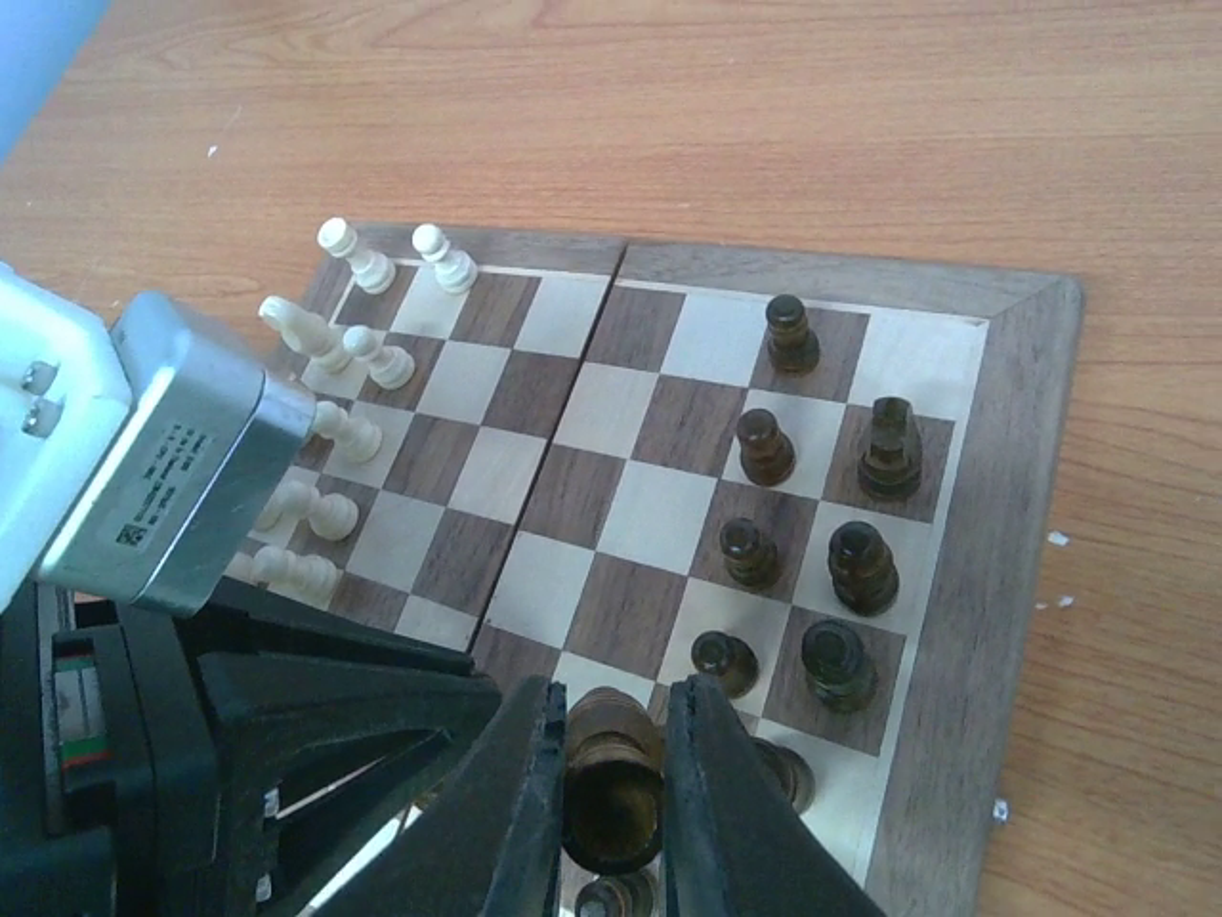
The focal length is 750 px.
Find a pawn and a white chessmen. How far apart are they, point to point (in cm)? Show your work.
Pawn: at (388, 362), depth ≈ 27.1 cm
White chessmen: at (337, 237), depth ≈ 27.9 cm
Offset in the image plane ≈ 5.2 cm
Depth offset = 27.9 - 27.1 = 0.8 cm
Distance = sqrt(offset in the image plane^2 + depth offset^2) = sqrt(5.2^2 + 0.8^2) = 5.3 cm
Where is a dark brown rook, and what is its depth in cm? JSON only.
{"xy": [766, 457], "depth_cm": 20.6}
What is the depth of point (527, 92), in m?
0.361
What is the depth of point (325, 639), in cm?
17.1
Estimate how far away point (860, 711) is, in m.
0.186
